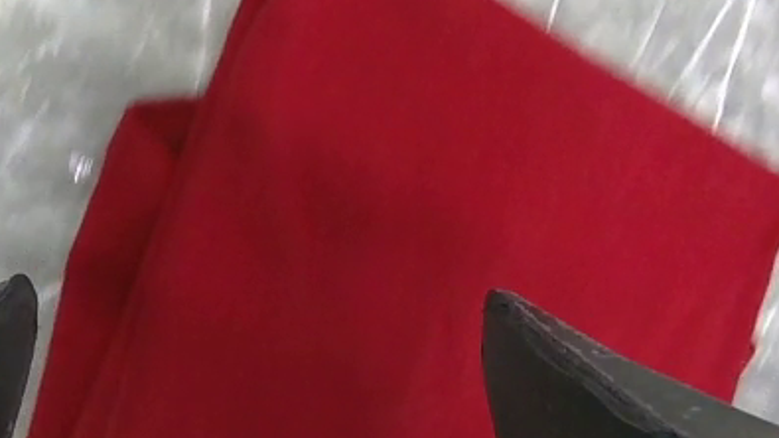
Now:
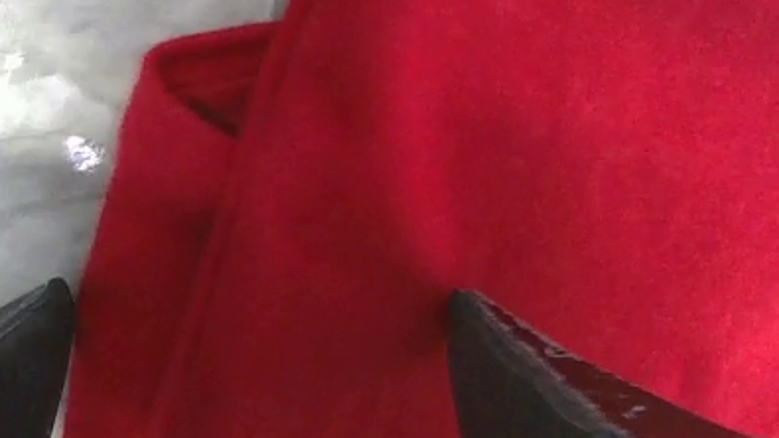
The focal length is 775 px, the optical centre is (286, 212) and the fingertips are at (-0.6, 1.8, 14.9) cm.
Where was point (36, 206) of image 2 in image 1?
[46, 200]
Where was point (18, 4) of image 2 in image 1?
[48, 76]
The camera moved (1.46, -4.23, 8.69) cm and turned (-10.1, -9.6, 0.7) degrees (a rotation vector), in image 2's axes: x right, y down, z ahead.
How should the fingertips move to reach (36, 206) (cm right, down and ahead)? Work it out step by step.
Match in image 1: (46, 200)
Lens distortion: small
With the camera's turn undone = (46, 200) rotated by (10.1, 9.6, -0.7) degrees = (179, 66)
Parallax in x = 179 - 36 = 143 px
Pixels from centre = 179 - 286 = -107 px
Depth = (focal length · move right - pixels from centre · move ahead) / parallax = (775 · 1.46 - (-107) · 8.69) / 143 = (1131.5 - (-929.83)) / 143 = 2061.33 / 143 = 14.4 cm
Right of the camera = (x - centre x) · depth / focal length = (36 - 286) · 14.4 / 775 = -4.6 cm
Down from the camera = (y - centre y) · depth / focal length = (206 - 212) · 14.4 / 775 = -0.1 cm
From the fingertips = (right, down, depth) - fingertips = (-4.6, -0.1, 14.4) - (-0.6, 1.8, 14.9) = (-4.0, -1.9, -0.5) cm
Between the fingers? maybe
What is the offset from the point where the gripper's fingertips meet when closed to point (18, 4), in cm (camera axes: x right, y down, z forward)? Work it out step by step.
Match in image 1: (48, 76)
Lens distortion: small
With the camera's turn undone = (48, 76) rotated by (10.1, 9.6, -0.7) degrees = (174, -61)
Parallax in x = 174 - 18 = 156 px
Pixels from centre = 174 - 286 = -112 px
Depth = (focal length · move right - pixels from centre · move ahead) / parallax = (775 · 1.46 - (-112) · 8.69) / 156 = (1131.5 - (-973.28)) / 156 = 2104.78 / 156 = 13.5 cm
Right of the camera = (x - centre x) · depth / focal length = (18 - 286) · 13.5 / 775 = -4.7 cm
Down from the camera = (y - centre y) · depth / focal length = (4 - 212) · 13.5 / 775 = -3.6 cm
From the fingertips = (right, down, depth) - fingertips = (-4.7, -3.6, 13.5) - (-0.6, 1.8, 14.9) = (-4.1, -5.4, -1.4) cm
Between the fingers? no
